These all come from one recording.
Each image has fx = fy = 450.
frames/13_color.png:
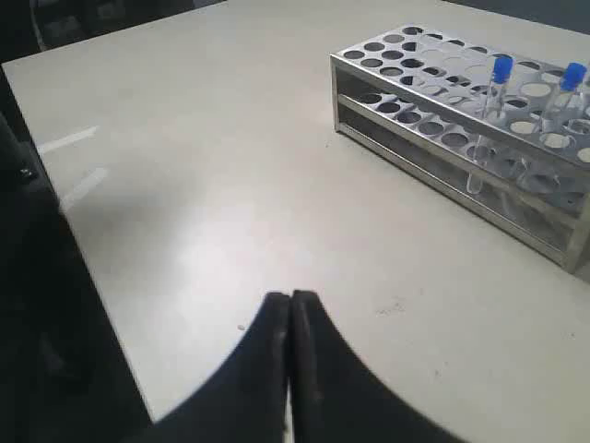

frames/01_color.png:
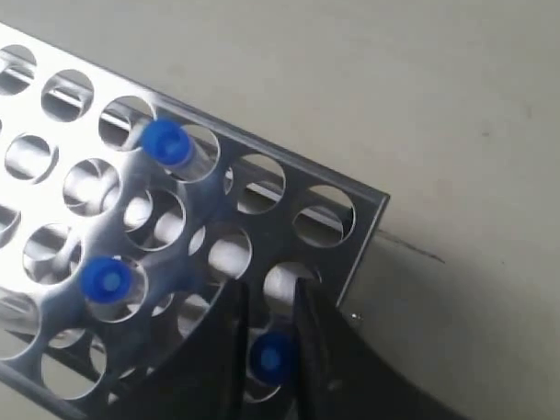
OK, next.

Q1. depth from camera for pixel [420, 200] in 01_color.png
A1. 0.240 m, roughly.

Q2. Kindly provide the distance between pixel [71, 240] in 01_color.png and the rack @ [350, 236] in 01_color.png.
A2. About 0.096 m, straight-line.

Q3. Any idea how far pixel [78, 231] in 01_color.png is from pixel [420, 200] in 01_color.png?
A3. It comes to 0.166 m.

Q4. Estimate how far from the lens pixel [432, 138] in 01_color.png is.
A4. About 0.246 m.

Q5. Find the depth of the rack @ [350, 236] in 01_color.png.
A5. Somewhere near 0.148 m.

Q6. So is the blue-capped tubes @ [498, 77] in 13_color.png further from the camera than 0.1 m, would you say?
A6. Yes

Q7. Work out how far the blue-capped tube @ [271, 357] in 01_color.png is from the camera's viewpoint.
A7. That's 0.113 m.

